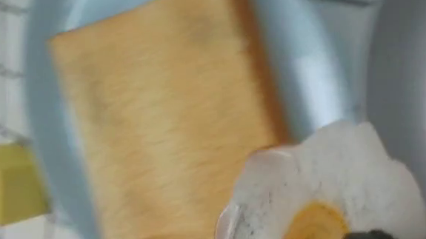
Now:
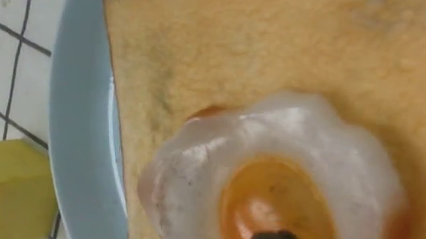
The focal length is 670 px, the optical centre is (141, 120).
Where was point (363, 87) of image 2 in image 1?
[202, 76]
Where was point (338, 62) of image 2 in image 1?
[187, 63]
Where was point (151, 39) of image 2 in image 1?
[81, 62]
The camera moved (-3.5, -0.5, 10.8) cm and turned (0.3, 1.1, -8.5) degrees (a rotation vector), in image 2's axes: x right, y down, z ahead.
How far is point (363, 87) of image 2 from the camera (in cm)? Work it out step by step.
In image 1: (202, 76)
Lens distortion: small
Without the rotation = (202, 76) rotated by (-0.3, -1.1, 8.5) degrees = (195, 88)
Shift in x = 195 - 363 = -168 px
Pixels from centre = 195 - 141 = 54 px
Depth = (focal length * move right - pixels from centre * move ahead) / shift = (670 * (-3.5) - 54 * 10.8) / (-168) = (-2345 - 583.2) / (-168) = -2928.2 / (-168) = 17.4 cm
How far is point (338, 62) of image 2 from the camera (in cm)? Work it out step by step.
In image 1: (187, 63)
Lens distortion: small
Without the rotation = (187, 63) rotated by (-0.3, -1.1, 8.5) degrees = (182, 73)
Shift in x = 182 - 338 = -156 px
Pixels from centre = 182 - 141 = 41 px
Depth = (focal length * move right - pixels from centre * move ahead) / shift = (670 * (-3.5) - 41 * 10.8) / (-156) = (-2345 - 442.8) / (-156) = -2787.8 / (-156) = 17.9 cm
